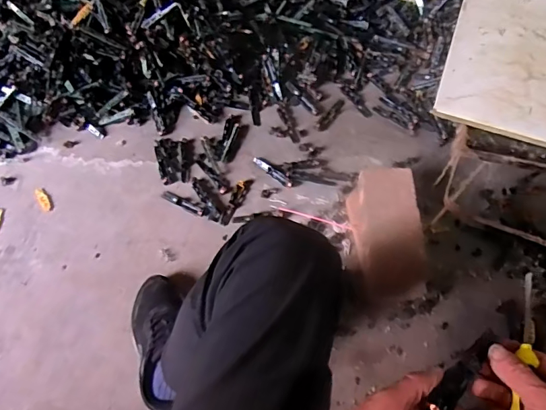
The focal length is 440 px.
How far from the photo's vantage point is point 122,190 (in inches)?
35.19

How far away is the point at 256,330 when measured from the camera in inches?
14.56

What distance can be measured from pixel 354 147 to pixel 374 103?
4.69 inches

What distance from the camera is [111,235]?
2.810 ft

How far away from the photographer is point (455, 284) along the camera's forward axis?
82.2cm

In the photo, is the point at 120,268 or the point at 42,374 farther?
the point at 120,268

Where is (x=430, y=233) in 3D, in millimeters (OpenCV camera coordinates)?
(306, 55, 844)

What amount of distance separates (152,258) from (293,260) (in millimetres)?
510

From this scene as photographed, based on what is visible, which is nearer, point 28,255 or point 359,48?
point 28,255

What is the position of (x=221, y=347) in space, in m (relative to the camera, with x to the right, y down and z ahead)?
(-0.044, 0.122, 0.375)

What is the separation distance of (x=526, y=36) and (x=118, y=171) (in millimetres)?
747

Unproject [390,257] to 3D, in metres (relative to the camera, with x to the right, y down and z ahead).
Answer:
(0.204, 0.091, 0.752)

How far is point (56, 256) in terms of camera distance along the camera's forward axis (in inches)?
33.06

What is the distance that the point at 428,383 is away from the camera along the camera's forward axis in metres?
0.339

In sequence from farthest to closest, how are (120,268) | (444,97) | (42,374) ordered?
1. (120,268)
2. (42,374)
3. (444,97)

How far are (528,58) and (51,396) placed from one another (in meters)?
0.852

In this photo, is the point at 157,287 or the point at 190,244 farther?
the point at 190,244

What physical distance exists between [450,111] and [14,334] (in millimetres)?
787

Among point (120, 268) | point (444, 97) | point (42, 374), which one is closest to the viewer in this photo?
point (444, 97)

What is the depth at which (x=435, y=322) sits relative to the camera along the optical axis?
79.0 cm

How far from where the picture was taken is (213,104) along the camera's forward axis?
0.971m

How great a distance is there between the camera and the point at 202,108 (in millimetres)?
956

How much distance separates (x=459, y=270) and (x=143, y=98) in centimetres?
73.6
